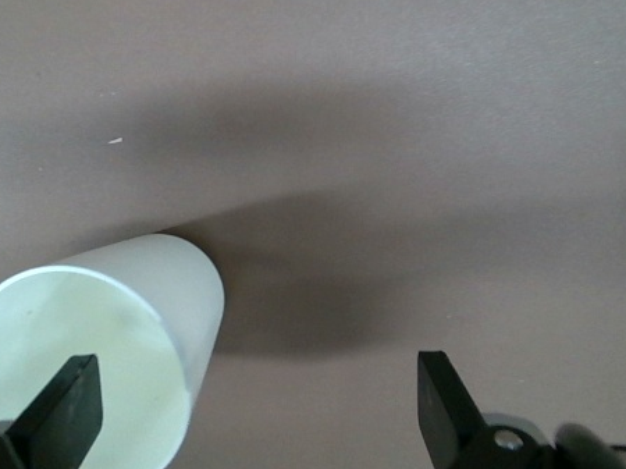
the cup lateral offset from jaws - 8.7 centimetres to the left
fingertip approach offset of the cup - 3.3 centimetres
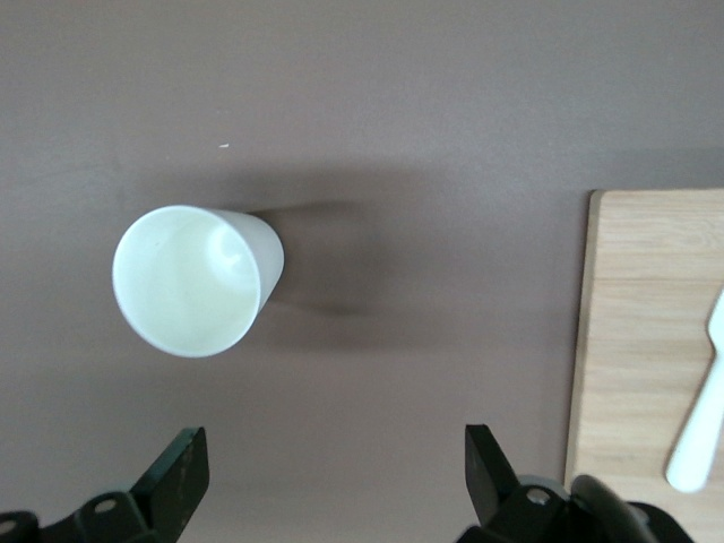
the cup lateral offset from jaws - 9.6 centimetres to the left
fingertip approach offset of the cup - 12.5 centimetres
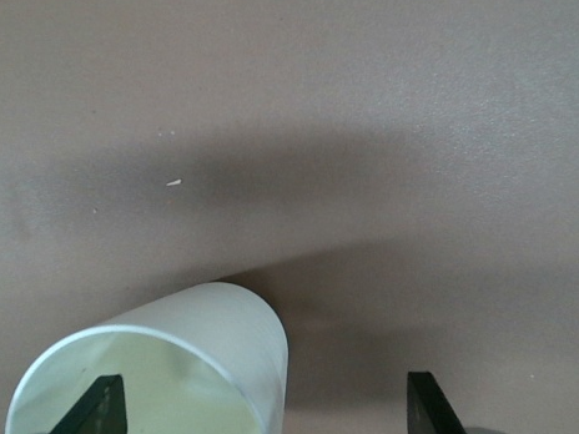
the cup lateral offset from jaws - 3.4 centimetres to the left
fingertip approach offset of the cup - 2.5 centimetres
